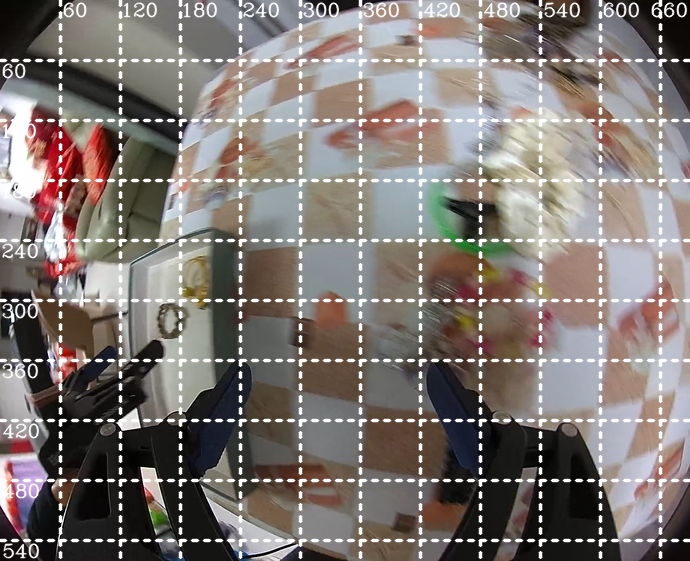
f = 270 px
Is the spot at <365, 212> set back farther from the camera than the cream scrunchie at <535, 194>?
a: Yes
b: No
a
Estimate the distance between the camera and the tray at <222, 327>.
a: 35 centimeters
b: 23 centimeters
b
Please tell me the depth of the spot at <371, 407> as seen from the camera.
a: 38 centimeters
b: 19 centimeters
b
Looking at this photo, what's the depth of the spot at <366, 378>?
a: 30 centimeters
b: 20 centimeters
b
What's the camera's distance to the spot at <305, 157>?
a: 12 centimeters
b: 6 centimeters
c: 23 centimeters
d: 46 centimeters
c
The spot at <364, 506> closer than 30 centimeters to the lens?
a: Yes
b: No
a
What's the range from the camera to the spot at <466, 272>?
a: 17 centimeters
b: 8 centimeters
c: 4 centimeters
a
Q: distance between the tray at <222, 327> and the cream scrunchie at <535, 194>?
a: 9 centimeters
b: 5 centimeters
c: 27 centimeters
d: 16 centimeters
c
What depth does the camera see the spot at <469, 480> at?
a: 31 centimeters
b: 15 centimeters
b
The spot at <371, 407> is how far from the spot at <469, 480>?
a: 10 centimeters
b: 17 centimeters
a
